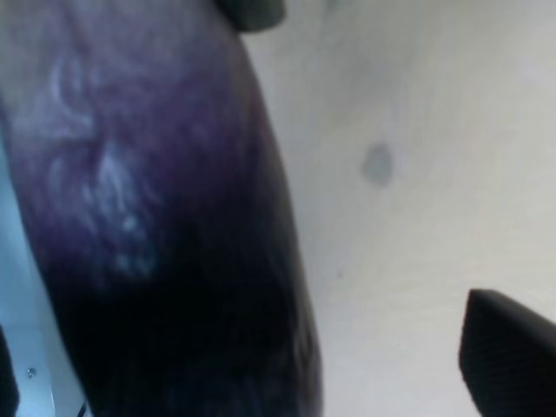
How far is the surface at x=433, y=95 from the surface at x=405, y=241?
86 millimetres
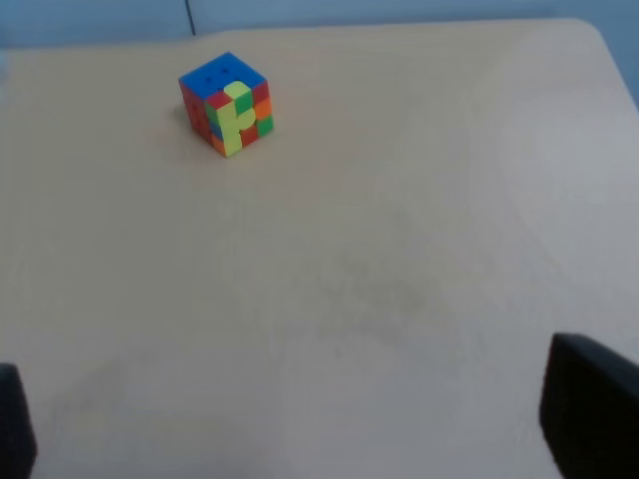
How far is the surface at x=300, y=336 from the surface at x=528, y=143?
290 millimetres
